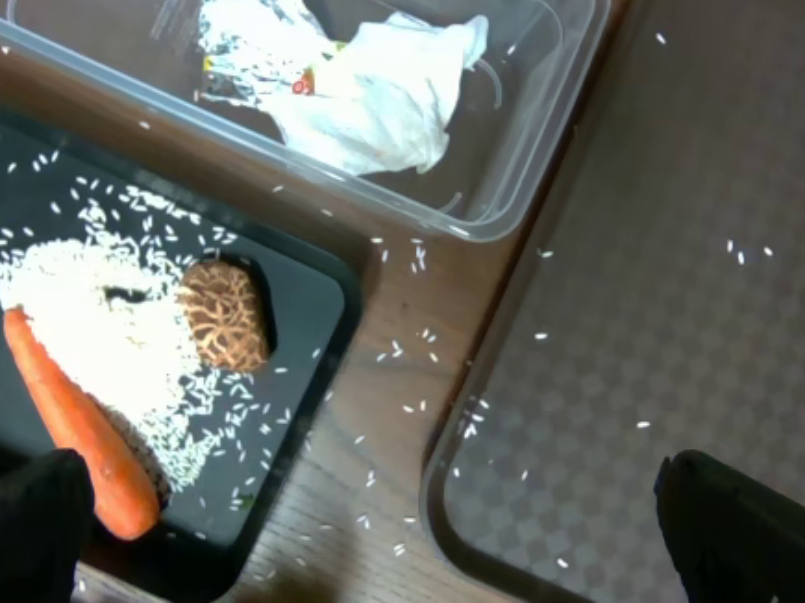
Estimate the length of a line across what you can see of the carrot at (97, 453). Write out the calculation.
Actual size ≈ 13.9 cm
Edge pixels: (13, 311), (143, 531)
Size in pixels = sqrt((143 - 13)^2 + (531 - 311)^2) = 256 px
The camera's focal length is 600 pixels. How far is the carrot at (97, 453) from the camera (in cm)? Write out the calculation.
Distance from the camera = focal length * actual size / size in pixels = 600 * 13.9 / 256 = 32.6 cm
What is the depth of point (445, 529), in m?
0.34
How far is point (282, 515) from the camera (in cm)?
33.5
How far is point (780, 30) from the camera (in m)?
0.35
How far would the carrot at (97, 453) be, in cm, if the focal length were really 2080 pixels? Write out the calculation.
Distance from the camera = focal length * actual size / size in pixels = 2080 * 13.9 / 256 = 112.9 cm
